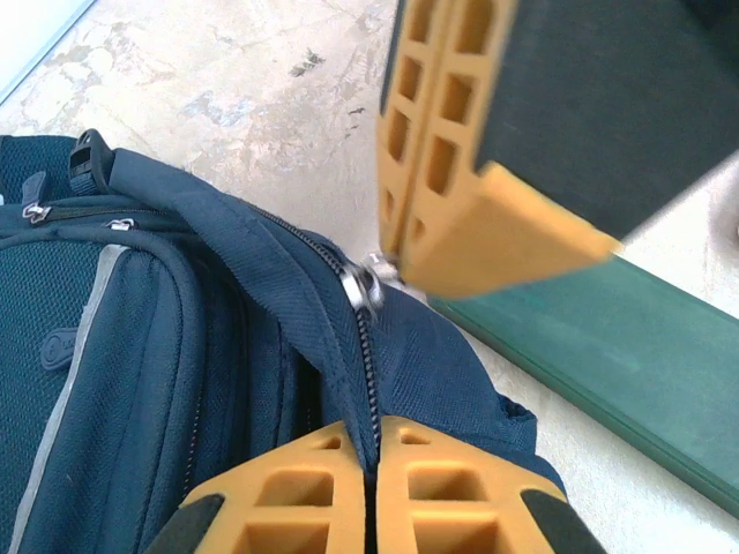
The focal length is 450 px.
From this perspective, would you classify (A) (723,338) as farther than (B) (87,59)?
No

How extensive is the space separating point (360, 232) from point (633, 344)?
0.513 ft

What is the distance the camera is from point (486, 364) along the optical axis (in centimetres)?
22.8

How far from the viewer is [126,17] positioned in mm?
447

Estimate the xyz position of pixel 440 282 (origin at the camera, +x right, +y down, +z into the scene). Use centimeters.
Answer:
(1.4, 0.1, 8.4)

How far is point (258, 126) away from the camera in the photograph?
341mm

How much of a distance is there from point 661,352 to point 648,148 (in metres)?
0.166

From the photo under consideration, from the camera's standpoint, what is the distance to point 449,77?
69mm

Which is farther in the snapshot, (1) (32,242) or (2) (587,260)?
(1) (32,242)

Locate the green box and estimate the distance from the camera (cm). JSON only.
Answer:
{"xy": [601, 358], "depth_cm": 20.2}

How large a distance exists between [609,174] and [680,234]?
0.222 m

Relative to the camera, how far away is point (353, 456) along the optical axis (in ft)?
0.245

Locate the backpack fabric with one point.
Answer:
(439, 369)

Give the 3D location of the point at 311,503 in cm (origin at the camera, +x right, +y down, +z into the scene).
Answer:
(-0.9, 3.7, 7.4)

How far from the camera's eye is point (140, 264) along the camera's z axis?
0.447 ft

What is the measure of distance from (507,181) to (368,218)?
0.222 m

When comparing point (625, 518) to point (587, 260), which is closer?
point (587, 260)

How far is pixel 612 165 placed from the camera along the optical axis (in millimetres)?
68

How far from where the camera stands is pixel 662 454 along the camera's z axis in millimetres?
184
